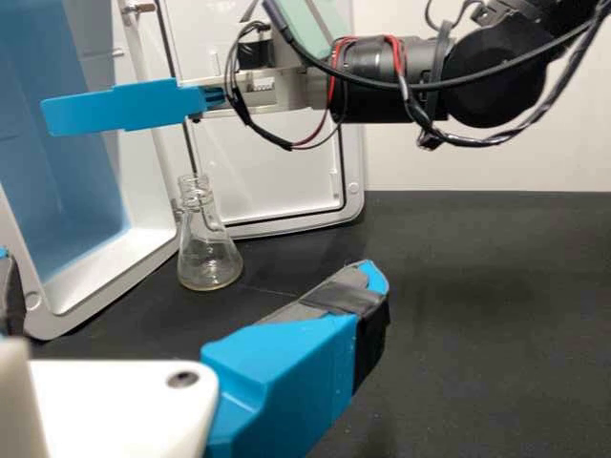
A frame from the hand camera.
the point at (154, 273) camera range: 572mm
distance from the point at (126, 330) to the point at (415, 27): 585mm
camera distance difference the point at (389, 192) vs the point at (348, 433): 461mm
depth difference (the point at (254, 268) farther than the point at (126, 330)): 98mm
